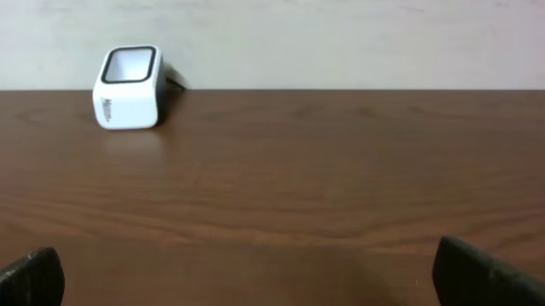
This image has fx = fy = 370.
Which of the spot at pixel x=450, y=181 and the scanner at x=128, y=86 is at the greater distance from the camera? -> The scanner at x=128, y=86.
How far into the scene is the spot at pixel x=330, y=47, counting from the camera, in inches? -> About 22.5 in.
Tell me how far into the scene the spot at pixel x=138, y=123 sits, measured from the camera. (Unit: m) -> About 0.495 m.
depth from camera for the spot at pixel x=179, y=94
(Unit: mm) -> About 601 mm.
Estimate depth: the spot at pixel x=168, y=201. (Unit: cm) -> About 37.3 cm.
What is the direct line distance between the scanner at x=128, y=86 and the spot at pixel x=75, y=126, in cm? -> About 11.5 cm.
